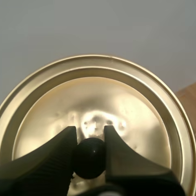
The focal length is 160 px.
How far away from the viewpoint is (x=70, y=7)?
212mm

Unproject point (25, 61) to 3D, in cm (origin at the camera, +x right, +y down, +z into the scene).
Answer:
(-10.8, -5.4, 24.5)

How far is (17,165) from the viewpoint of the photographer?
67 millimetres

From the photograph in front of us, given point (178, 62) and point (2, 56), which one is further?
point (178, 62)

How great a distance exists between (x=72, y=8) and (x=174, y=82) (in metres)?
0.39

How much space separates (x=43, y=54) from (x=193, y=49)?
371mm

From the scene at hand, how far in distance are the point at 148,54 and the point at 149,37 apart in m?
0.04

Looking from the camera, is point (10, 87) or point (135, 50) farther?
point (135, 50)

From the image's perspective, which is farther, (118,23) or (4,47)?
(118,23)

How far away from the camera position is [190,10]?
0.30 metres

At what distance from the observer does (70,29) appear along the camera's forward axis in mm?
234

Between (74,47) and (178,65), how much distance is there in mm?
308

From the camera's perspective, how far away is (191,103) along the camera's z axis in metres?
0.49

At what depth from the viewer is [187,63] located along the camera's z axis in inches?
17.13

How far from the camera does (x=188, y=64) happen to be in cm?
44.2

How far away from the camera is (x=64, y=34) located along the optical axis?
0.24 meters

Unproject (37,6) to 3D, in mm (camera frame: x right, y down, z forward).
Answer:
(-73, -112, 198)
